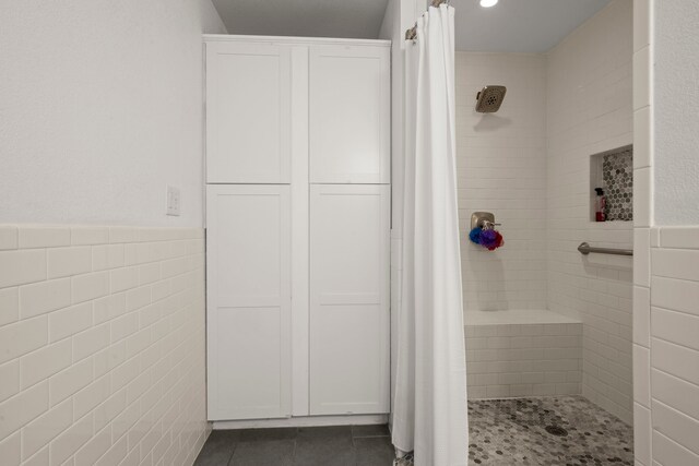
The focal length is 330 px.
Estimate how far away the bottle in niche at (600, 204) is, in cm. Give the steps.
Edges: (600, 187), (601, 221)
Physical size ≈ 22.6 cm
Apparent size = √((601 − 600)² + (221 − 187)²) = 34 px
Depth = focal length × physical size / apparent size = 330 × 22.6 / 34 = 219.4 cm
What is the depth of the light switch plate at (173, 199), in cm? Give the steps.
Edges: (173, 186), (173, 216)
Physical size ≈ 13.3 cm
Apparent size = 216 − 186 = 30 px
Depth = focal length × physical size / apparent size = 330 × 13.3 / 30 = 146.3 cm
